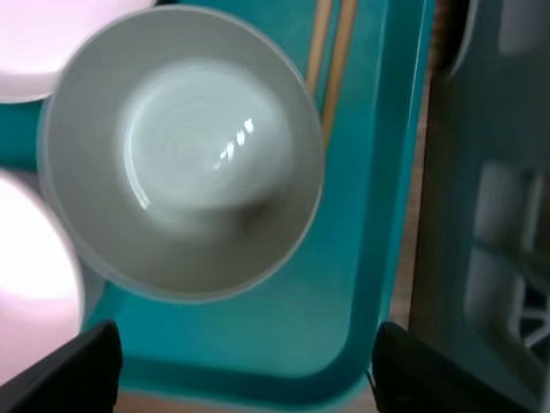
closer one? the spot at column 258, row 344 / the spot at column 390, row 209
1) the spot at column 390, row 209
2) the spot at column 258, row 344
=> 1)
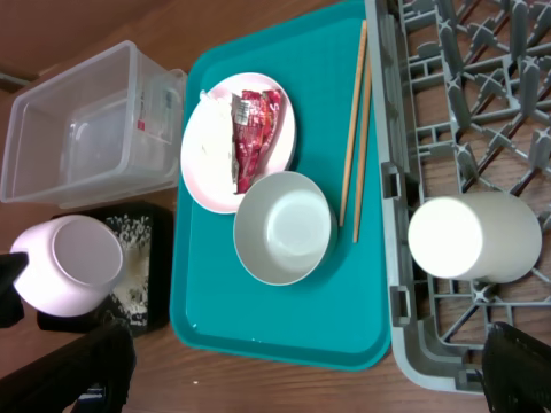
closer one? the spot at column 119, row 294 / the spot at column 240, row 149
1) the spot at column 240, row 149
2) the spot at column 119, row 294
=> 1)
